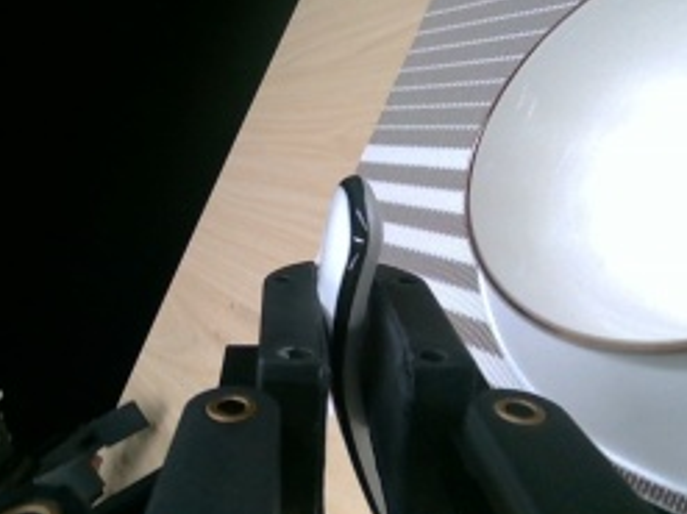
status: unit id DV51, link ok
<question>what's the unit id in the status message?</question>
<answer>DV51</answer>
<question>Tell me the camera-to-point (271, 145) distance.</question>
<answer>Roughly 47.0 cm.</answer>
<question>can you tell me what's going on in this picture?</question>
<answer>a black gripper is holding a slim black and white handle over a pale table, next to white dishes on a striped placemat.</answer>
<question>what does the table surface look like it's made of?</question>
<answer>it looks like light-coloured wood or a wood-look laminate.</answer>
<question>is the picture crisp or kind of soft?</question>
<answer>a bit soft and blurry</answer>
